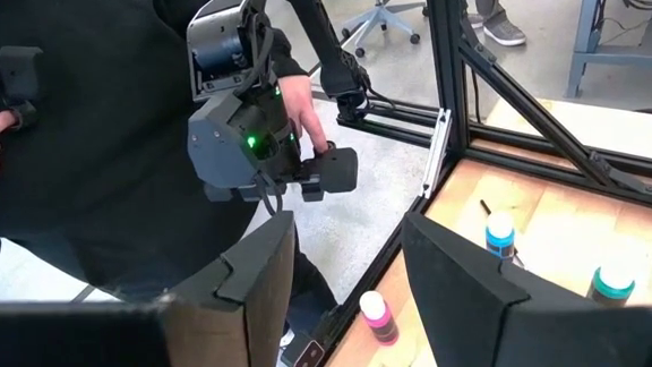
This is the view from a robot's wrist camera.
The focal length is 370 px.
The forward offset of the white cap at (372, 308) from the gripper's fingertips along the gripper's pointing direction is 24.7 centimetres.
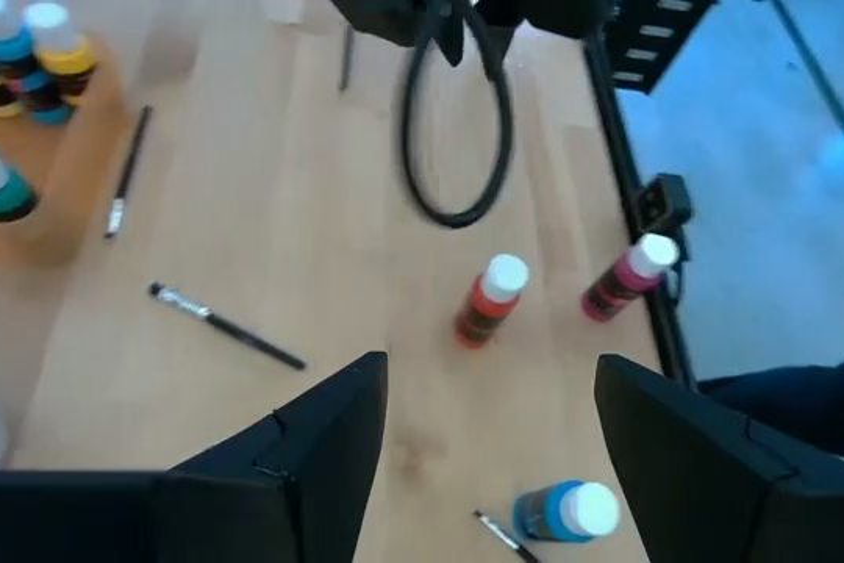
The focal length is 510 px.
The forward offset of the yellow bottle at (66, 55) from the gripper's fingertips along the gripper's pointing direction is 30.6 centimetres.
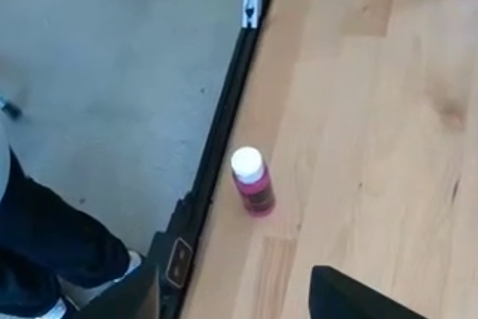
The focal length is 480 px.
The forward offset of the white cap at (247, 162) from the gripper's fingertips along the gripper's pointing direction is 31.4 centimetres.
